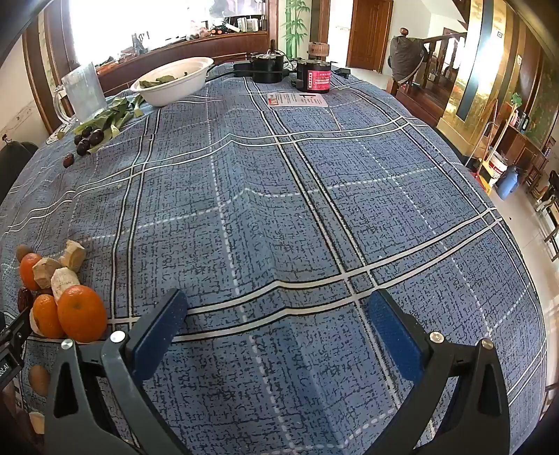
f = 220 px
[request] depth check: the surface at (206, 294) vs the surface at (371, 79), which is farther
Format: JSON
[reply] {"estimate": "surface at (371, 79)"}
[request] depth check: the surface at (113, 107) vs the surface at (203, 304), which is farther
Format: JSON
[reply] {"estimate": "surface at (113, 107)"}
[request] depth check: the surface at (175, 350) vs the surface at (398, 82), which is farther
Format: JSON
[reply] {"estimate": "surface at (398, 82)"}
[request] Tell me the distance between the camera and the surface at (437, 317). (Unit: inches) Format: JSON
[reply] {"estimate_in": 3.9}
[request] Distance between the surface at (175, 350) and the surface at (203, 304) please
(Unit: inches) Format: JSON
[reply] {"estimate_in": 1.2}
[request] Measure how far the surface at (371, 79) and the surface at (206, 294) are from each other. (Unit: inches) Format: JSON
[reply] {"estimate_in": 163.6}
